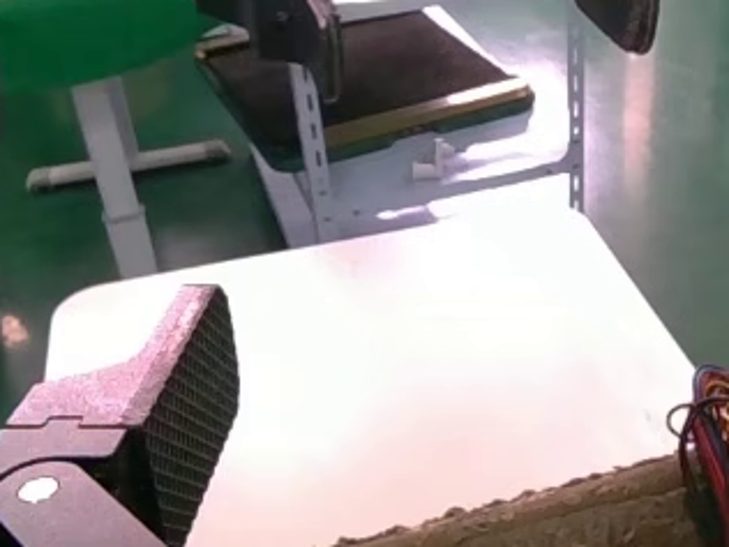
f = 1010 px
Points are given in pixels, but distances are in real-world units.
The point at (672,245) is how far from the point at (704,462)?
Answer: Around 1.72 m, point to point.
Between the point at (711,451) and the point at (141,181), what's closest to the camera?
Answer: That's the point at (711,451).
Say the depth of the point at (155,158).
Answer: Maybe 2.62 m.
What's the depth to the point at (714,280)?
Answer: Close to 1.96 m.
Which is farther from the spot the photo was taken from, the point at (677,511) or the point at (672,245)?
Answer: Looks like the point at (672,245).
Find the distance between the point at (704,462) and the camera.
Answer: Maybe 0.45 m.
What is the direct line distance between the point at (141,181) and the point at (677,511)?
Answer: They're about 2.30 m apart.
